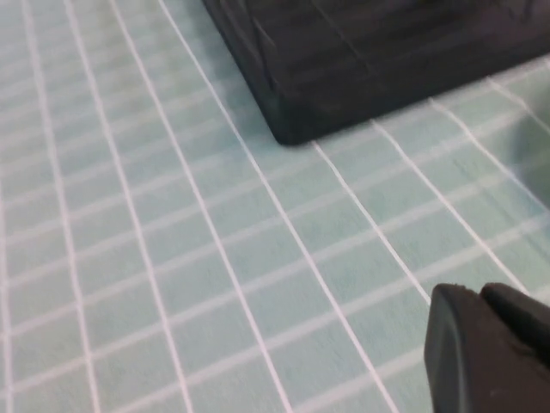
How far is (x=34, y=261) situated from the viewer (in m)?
0.383

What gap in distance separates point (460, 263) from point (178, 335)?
0.173 metres

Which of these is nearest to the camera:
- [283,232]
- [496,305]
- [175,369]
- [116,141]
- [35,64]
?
[496,305]

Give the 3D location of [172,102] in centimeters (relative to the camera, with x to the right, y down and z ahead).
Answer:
(-8.8, -10.0, 47.2)

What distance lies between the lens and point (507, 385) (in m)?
0.073

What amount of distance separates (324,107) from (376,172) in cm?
6.2

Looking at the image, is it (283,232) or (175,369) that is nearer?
(175,369)

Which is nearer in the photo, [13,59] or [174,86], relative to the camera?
[174,86]

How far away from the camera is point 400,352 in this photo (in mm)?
281

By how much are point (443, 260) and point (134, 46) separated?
1.292 ft

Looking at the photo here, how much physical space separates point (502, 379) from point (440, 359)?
0.042ft

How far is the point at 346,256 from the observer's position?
1.077ft

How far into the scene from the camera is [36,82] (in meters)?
0.541

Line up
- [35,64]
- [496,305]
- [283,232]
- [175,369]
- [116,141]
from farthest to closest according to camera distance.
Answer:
[35,64] > [116,141] > [283,232] > [175,369] > [496,305]

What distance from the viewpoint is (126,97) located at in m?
0.492

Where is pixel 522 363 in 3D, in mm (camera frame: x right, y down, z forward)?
(39, 23, 82)

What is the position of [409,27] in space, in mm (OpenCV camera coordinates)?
(120, -160, 450)

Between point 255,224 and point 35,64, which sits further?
point 35,64

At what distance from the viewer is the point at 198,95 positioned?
47.1 centimetres

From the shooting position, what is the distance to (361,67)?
42.3 cm

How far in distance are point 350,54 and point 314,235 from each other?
179mm

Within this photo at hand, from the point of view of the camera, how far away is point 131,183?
1.361 feet

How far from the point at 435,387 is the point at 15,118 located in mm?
523
